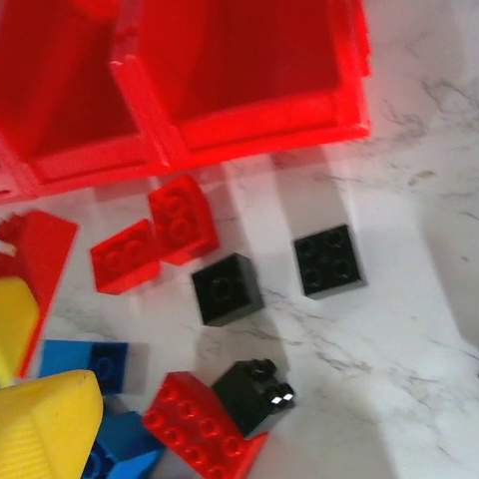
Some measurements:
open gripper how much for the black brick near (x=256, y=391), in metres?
Just about 0.032 m.

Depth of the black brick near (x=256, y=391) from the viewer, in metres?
0.186 m or so.

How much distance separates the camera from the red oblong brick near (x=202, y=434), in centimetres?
Maybe 19.8 cm.

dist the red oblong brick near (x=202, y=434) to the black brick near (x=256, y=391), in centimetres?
Around 4.1 cm.

